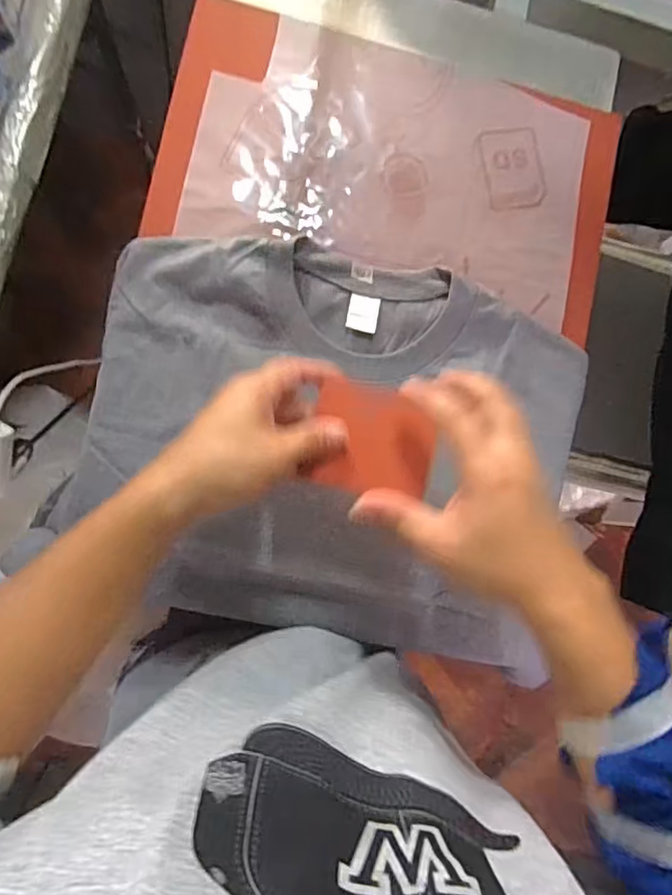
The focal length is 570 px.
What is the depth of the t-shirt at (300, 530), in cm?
46.8
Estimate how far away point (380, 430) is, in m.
0.390
